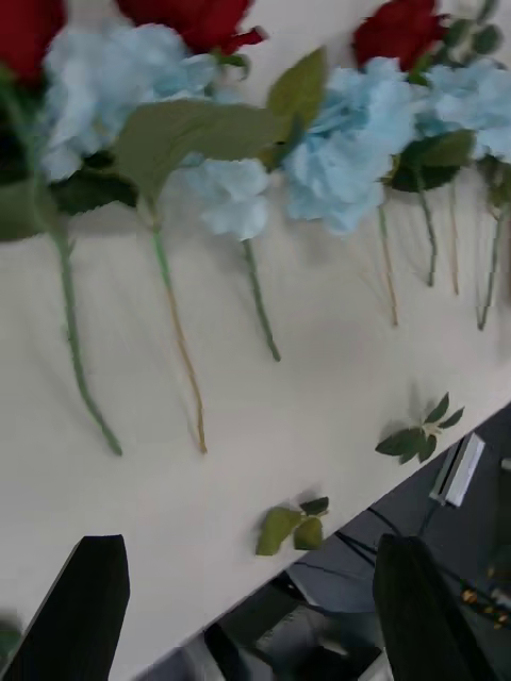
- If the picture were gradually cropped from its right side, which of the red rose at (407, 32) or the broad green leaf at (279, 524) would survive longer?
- The broad green leaf.
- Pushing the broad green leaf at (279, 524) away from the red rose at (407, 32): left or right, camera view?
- Left.
